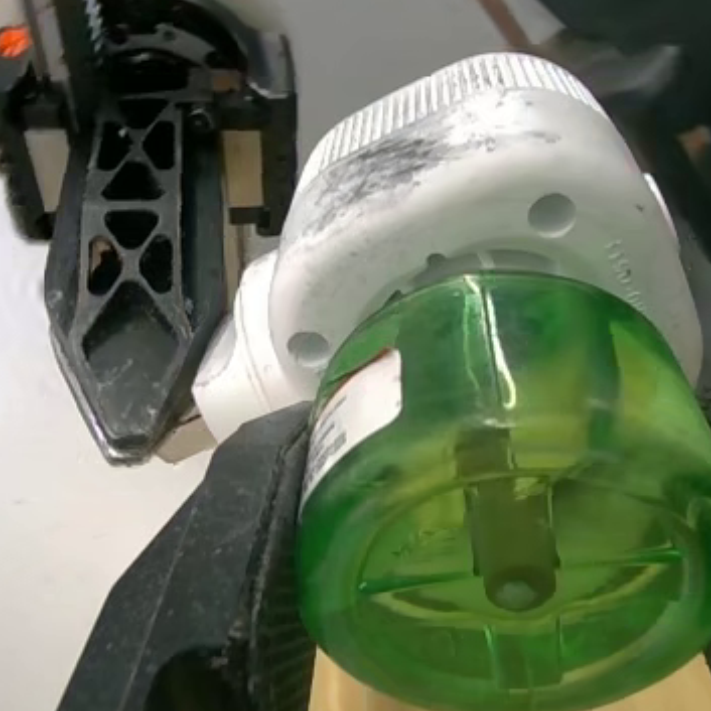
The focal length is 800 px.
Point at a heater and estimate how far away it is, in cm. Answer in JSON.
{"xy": [470, 186], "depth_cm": 8.6}
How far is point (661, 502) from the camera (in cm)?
6.6
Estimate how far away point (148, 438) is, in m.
0.112
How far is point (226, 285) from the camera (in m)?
0.136
